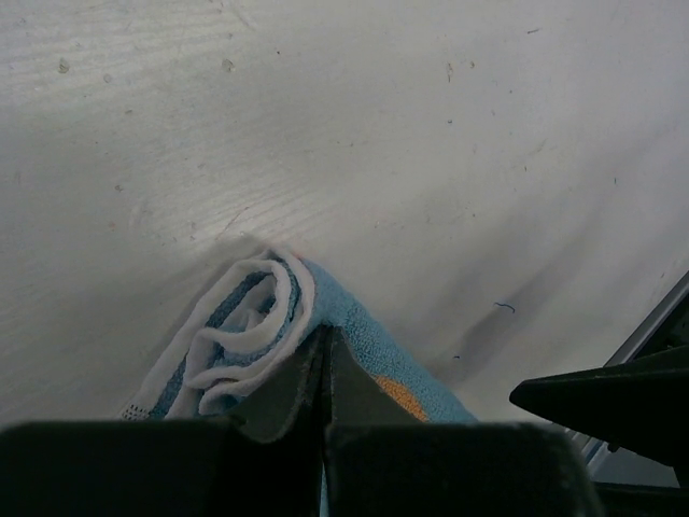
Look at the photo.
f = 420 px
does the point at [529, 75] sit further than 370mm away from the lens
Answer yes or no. No
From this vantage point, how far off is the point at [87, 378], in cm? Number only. 12.0
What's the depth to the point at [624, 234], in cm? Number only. 32.2
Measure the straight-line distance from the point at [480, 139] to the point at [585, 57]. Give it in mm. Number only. 99
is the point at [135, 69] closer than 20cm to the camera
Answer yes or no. Yes
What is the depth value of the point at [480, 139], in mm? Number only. 199
